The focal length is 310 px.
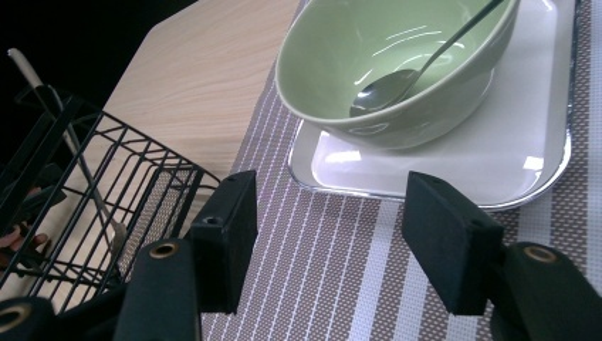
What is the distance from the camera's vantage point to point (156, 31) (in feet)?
2.14

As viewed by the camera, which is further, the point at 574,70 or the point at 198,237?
the point at 574,70

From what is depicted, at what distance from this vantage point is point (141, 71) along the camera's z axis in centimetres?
59.3

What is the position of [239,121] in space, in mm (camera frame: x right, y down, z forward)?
(-62, -51, 313)

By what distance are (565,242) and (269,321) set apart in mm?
157

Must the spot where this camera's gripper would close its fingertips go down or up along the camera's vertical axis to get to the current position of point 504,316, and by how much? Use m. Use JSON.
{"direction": "down", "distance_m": 0.022}

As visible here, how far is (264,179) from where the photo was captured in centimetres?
25.0

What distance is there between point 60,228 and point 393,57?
1.764 ft

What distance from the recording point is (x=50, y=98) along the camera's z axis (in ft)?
0.58

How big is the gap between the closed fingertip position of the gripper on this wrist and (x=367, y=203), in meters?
0.08

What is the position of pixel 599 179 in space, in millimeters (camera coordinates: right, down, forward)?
(125, 3, 128)

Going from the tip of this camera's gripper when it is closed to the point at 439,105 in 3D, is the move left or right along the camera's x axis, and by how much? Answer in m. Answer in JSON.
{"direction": "right", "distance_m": 0.048}

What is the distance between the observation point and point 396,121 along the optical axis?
0.13 meters

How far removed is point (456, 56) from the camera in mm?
180

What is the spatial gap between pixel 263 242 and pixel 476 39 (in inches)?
7.10

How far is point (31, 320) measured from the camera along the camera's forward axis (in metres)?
0.05

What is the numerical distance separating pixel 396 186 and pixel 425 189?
9.2cm

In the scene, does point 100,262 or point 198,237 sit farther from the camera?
point 100,262

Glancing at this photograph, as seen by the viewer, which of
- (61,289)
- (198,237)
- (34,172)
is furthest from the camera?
(61,289)

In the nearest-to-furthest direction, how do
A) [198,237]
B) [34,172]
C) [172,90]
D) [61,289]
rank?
[198,237] → [34,172] → [61,289] → [172,90]

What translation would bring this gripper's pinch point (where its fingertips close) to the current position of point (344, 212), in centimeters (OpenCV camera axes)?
(1.9, 1.7, 8.1)

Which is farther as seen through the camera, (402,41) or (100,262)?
(100,262)

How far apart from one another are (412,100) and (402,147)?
0.05 metres

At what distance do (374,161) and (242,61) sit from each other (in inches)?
9.48

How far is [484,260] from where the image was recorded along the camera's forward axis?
2.70 inches

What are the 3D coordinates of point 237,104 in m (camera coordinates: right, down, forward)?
(-0.066, -0.071, 0.328)

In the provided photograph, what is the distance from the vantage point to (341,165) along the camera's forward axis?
0.681ft
